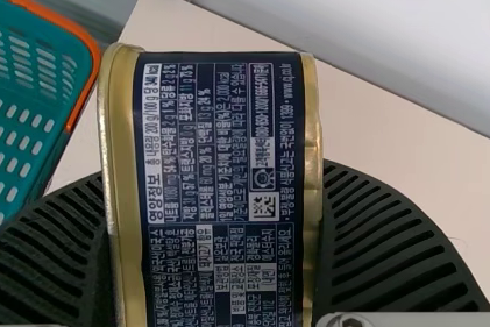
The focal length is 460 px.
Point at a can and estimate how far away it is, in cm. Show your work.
Pixel: (212, 135)
Edges: (108, 227), (321, 212)
Size in the image = sqrt((321 - 108)**2 + (227 - 212)**2) = 214 px
Physical size ~ 4.7 cm
Depth = focal length * physical size / size in the image = 460 * 4.7 / 214 = 10.1 cm
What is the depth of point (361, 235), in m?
0.097
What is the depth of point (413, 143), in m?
0.568
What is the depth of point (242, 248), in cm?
10.2
